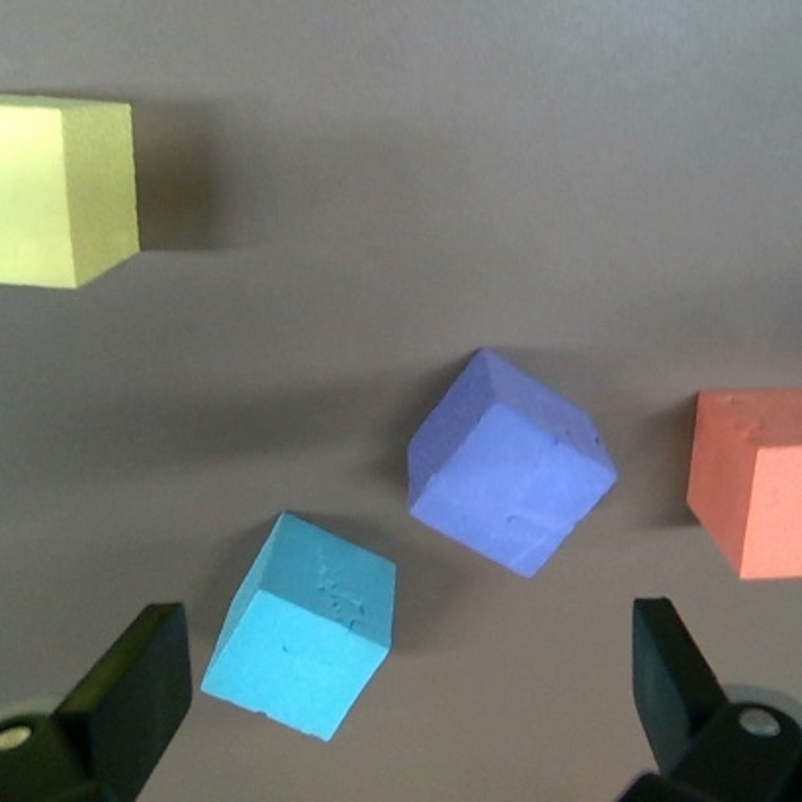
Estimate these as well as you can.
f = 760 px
How far must the arm move sideways so the gripper is aligned with the purple block at (509, 460)? Answer in cm. Right 3.0 centimeters.
How far must the arm move sideways so the gripper is aligned with the cyan block at (302, 623)? Answer in cm. Left 5.3 centimeters.
How far must the arm move sideways so the gripper is aligned with the orange block at (797, 480)? Answer in cm. Right 14.4 centimeters.
